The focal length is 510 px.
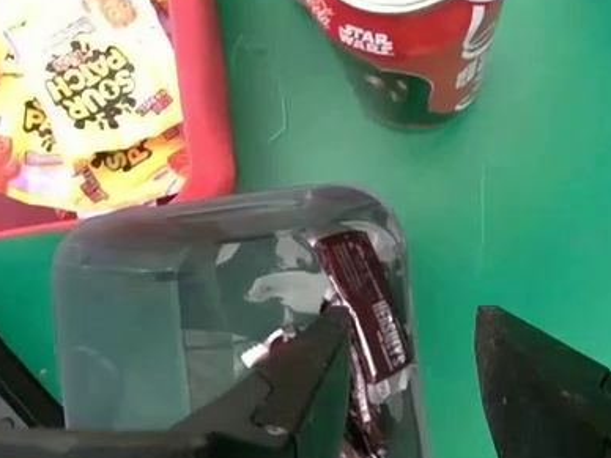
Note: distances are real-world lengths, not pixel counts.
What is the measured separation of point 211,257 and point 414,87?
0.487 ft

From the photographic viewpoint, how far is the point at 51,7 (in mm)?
255

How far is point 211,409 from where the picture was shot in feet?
0.211

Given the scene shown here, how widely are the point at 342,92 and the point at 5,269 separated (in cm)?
22.0

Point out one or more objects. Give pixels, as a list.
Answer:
- clear tray [155, 293]

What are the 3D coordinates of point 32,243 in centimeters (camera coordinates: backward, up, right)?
(-30.7, -0.8, -15.7)

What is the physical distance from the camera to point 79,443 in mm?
37

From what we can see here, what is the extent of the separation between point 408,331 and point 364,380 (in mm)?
33

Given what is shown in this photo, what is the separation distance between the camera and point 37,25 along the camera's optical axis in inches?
9.97

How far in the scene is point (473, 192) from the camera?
250 millimetres

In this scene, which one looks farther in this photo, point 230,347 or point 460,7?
point 230,347

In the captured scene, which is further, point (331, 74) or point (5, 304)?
point (5, 304)

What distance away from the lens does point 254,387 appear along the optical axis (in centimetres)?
6.9

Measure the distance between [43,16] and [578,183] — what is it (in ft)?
0.887

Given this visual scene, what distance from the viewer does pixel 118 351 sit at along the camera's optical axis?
23.9 cm

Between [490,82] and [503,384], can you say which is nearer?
[503,384]

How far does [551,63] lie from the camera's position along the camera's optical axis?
24.3 cm

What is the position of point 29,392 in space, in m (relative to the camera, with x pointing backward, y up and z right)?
(-0.292, -0.091, -0.152)
